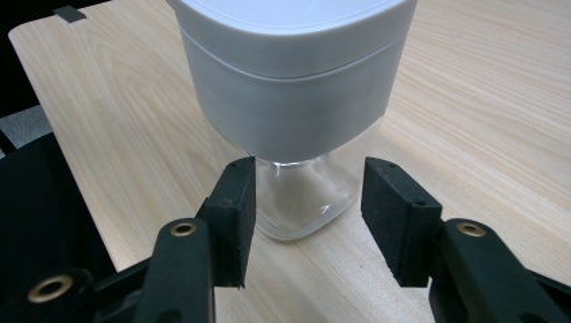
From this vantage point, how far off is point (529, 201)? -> ~17.1cm
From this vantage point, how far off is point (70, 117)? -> ~22.7cm
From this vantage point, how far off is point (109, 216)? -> ~17.0cm
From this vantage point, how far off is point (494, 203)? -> ~17.0cm
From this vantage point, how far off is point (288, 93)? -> ~8.4cm
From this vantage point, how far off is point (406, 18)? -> ~9.2cm
